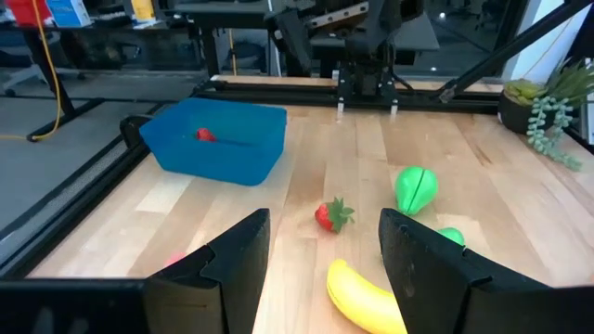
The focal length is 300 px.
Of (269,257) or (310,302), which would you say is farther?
(269,257)

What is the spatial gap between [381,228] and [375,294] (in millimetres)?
171

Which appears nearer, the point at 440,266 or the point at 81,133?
the point at 440,266

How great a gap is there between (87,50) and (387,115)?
3922mm

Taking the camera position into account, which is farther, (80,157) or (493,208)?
(80,157)

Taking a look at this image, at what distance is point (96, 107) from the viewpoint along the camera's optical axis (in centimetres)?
259.7

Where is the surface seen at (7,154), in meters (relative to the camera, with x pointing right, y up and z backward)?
(-1.926, 0.103, -1.965)

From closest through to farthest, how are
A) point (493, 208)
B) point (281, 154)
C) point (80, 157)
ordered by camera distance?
point (493, 208) < point (281, 154) < point (80, 157)

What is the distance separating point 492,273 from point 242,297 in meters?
0.055

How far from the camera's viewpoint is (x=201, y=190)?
0.409 meters

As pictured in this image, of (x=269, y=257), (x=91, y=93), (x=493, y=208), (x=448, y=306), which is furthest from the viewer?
(x=91, y=93)

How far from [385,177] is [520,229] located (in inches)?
6.61

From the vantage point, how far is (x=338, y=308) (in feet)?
0.862

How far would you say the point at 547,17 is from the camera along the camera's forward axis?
0.499 meters

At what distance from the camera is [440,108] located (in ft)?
1.975

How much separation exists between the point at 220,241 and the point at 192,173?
1.253ft

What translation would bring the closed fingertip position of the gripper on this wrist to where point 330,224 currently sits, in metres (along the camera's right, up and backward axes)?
(0.024, -0.041, -0.225)

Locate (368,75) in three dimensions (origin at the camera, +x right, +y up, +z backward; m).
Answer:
(0.135, 0.187, -0.593)

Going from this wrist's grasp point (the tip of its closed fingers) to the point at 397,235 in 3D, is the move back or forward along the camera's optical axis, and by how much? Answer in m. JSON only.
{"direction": "back", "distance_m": 0.020}

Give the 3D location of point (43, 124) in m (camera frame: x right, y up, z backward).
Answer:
(-2.003, 0.353, -2.320)

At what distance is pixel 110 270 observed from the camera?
0.999 feet

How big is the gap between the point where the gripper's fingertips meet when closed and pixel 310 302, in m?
0.195

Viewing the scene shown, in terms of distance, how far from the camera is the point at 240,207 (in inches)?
15.04

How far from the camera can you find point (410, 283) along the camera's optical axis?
8.2cm

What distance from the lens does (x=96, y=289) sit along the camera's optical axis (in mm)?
35

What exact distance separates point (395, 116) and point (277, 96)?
0.249 m

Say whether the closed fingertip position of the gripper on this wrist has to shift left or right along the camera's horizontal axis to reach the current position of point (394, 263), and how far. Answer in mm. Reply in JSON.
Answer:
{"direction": "right", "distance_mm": 19}
